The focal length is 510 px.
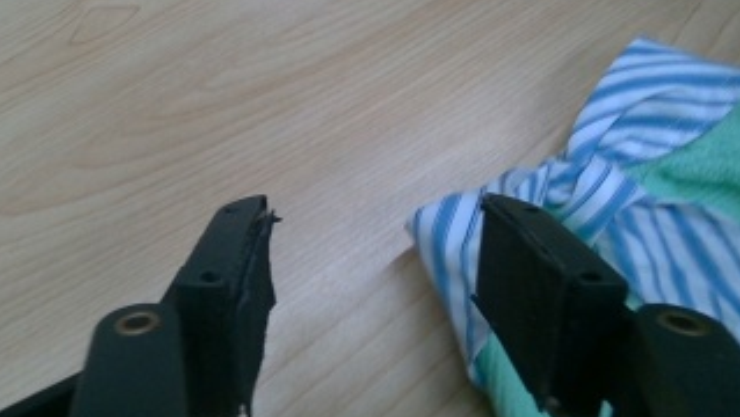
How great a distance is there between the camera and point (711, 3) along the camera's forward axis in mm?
232

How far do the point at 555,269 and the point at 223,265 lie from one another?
0.05 meters

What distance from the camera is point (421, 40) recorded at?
0.21 m

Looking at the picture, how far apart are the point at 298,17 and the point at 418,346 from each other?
0.14 metres

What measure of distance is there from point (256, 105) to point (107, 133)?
0.06 meters

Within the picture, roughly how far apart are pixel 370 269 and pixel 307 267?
21 mm

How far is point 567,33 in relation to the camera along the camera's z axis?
0.711 feet

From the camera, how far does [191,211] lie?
169mm

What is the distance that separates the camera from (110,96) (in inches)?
7.19

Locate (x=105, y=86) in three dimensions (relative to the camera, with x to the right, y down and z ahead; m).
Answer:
(-0.102, -0.047, 0.184)

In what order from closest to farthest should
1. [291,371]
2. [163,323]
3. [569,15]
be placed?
[163,323] < [291,371] < [569,15]

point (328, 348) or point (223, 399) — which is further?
point (328, 348)

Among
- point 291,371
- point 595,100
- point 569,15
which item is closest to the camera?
point 291,371

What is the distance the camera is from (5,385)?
5.59 inches

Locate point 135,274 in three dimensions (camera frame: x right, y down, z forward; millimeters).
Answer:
(-77, 22, 159)

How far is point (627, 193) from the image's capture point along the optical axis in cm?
16.5

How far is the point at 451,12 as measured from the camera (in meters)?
0.21

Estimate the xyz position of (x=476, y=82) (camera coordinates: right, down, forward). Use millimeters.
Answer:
(41, -50, 203)

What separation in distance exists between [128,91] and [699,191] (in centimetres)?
20.5

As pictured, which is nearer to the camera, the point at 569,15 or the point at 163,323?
the point at 163,323

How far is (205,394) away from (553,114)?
172mm

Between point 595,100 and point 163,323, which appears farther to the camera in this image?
point 595,100

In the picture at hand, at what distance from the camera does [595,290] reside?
0.07 meters
